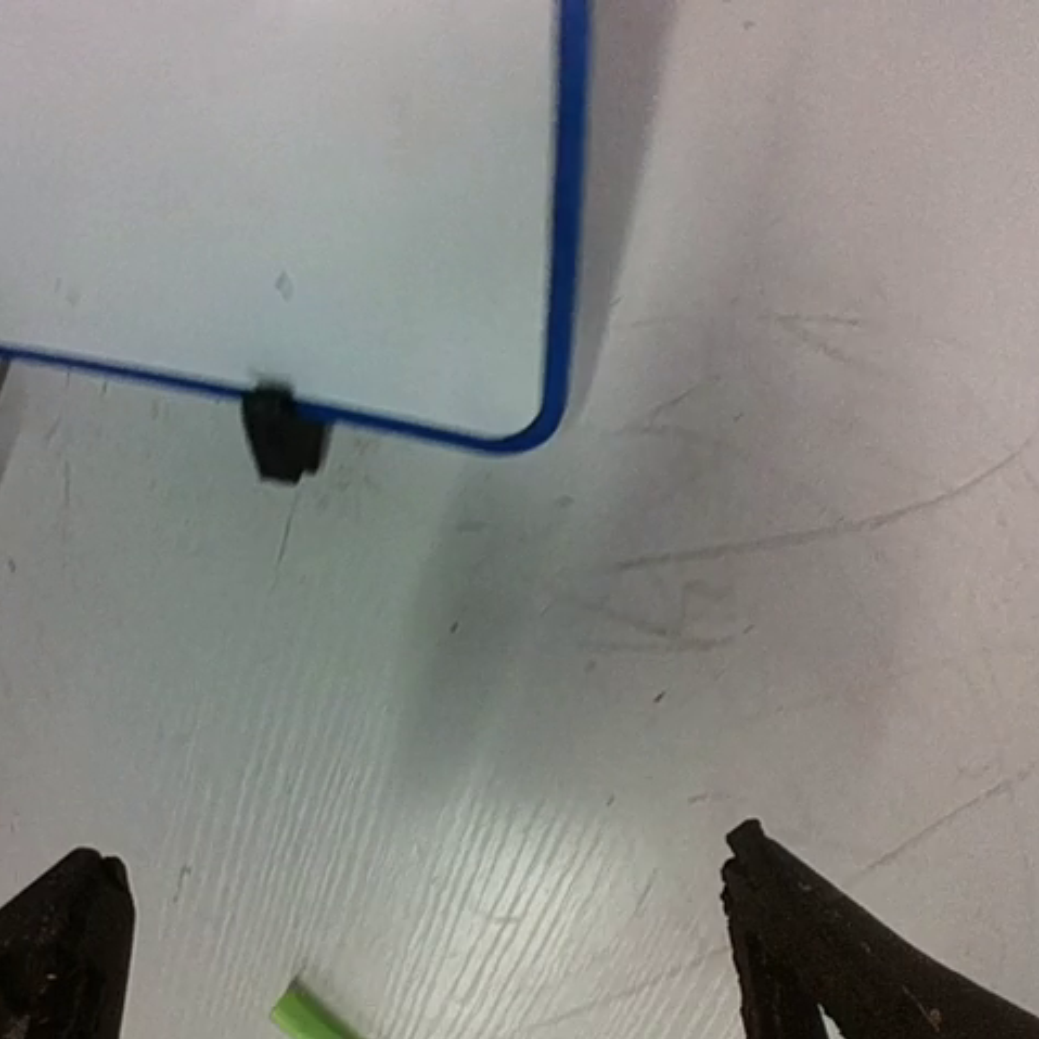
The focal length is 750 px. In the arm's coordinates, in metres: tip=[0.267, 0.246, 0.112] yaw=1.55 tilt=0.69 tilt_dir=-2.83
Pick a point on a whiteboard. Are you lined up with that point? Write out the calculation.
Whiteboard: at (231, 196)
Spot straight below the gripper: (537, 771)
Error right in the image ≈ -0.055 m
Error up in the image ≈ 0.139 m
Image right, in the arm's axes = (cos(yaw), sin(yaw)) = (cos(1.55), sin(1.55)) = (0.021, 1.000)
Image up, in the arm's axes = (-sin(yaw), cos(yaw)) = (-1.000, 0.021)
Move = error right × image right + error up × image up = -0.055 × (0.021, 1.000) + 0.139 × (-1.000, 0.021) = (-0.140, -0.052) m
Goal = tip + move = (0.267, 0.246) + (-0.140, -0.052) = (0.127, 0.194) m
Distance to move = √((-0.140)² + (-0.052)²) = 0.149 m
Lined up (within 0.02 m)? 0.149 ≥ 0.02, so no
